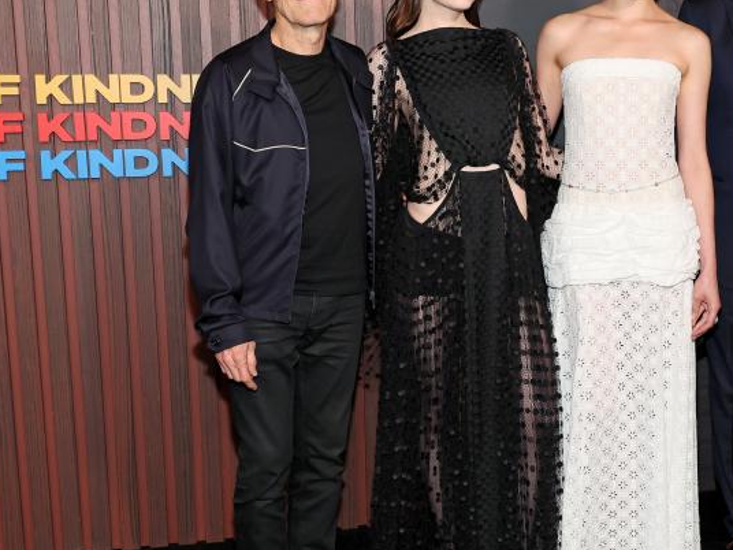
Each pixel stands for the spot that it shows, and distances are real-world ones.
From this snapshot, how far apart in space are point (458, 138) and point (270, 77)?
514mm

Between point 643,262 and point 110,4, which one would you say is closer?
point 643,262

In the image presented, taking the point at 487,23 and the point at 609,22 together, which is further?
the point at 487,23

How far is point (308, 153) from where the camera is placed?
2.76 metres

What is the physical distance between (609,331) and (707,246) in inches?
15.3

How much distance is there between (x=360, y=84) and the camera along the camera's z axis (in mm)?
2850

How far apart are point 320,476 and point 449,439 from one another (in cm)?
38

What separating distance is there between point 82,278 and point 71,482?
703 mm

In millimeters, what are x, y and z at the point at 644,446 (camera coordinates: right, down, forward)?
(790, 489, 2938)

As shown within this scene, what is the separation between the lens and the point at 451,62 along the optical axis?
2.78 meters

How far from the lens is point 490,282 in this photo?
2838 mm

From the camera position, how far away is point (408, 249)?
9.42ft

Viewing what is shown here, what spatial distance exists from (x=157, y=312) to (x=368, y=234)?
105 centimetres

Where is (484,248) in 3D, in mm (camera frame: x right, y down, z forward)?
(320, -72, 2831)

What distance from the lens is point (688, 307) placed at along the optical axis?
289 cm

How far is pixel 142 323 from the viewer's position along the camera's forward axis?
363 cm

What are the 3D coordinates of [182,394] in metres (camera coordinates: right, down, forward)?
(-0.62, 0.41, 3.70)

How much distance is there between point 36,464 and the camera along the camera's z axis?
369 centimetres

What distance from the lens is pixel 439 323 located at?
9.51ft

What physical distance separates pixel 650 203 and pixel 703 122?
0.34m

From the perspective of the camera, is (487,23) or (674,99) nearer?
(674,99)
